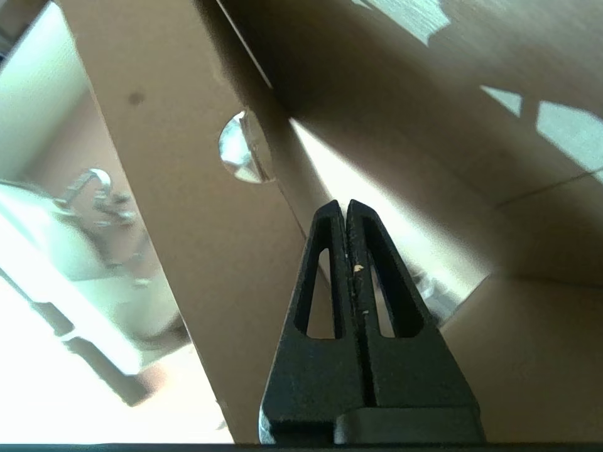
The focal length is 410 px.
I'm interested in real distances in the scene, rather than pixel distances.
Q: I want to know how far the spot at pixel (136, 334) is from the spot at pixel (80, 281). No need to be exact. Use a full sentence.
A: The real-world distance between the spot at pixel (136, 334) and the spot at pixel (80, 281) is approximately 0.28 m.
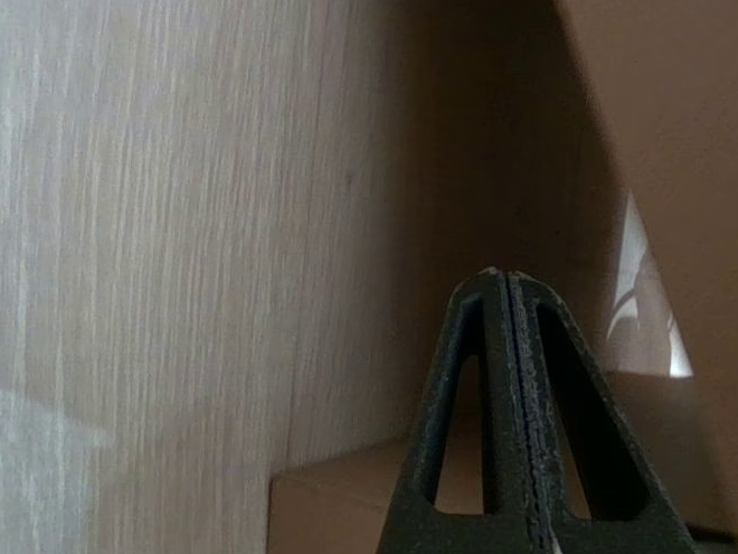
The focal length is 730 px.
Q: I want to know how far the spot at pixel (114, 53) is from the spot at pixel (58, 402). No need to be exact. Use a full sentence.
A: The real-world distance between the spot at pixel (114, 53) and the spot at pixel (58, 402) is approximately 0.08 m.
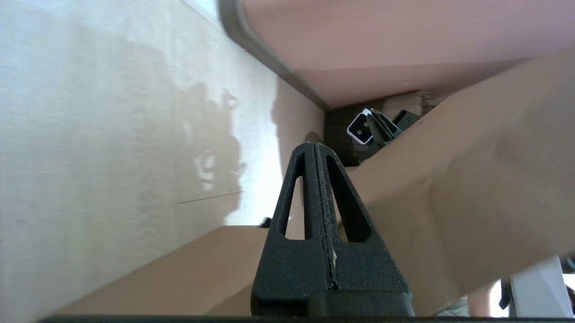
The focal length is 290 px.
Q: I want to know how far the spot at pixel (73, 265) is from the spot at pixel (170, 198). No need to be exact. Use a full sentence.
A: The real-world distance between the spot at pixel (73, 265) and the spot at pixel (170, 198) is approximately 0.15 m.
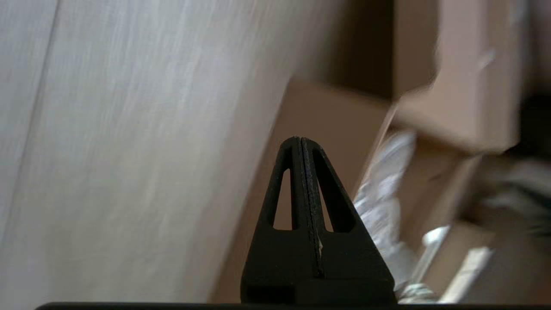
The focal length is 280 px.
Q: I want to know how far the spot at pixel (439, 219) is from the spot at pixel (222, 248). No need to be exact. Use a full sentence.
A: The real-world distance between the spot at pixel (439, 219) and the spot at pixel (222, 248) is approximately 0.35 m.
